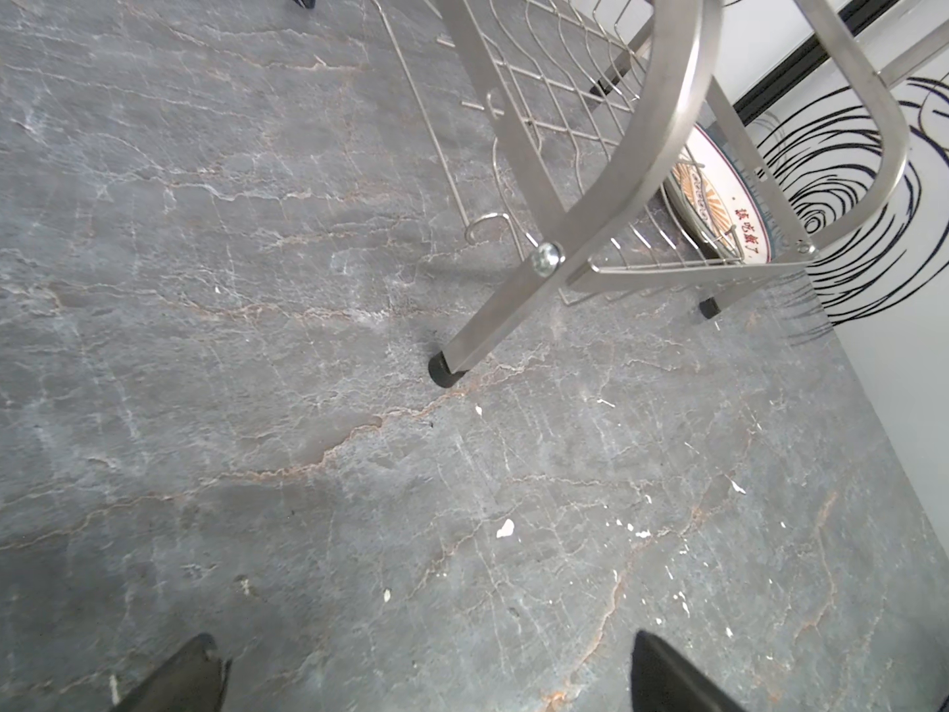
1. How far does the camera sit from the steel dish rack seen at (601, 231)?
0.135 m
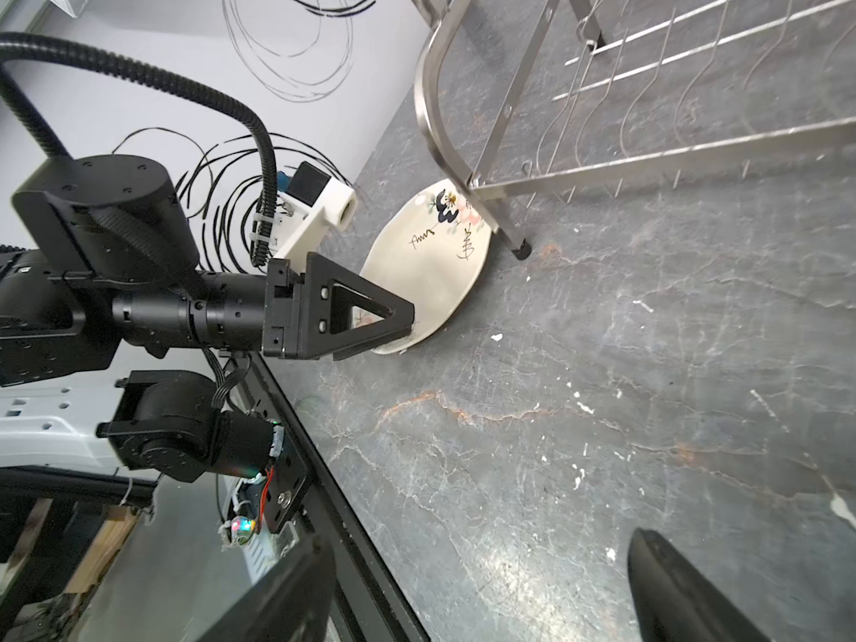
2. How far does the camera sit from the rack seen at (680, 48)?
0.318 m
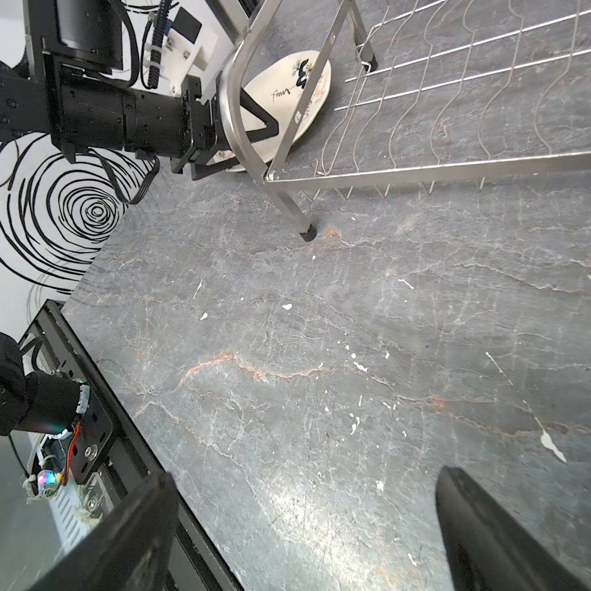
3. How far does the camera sit from the rack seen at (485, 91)?
0.308 m
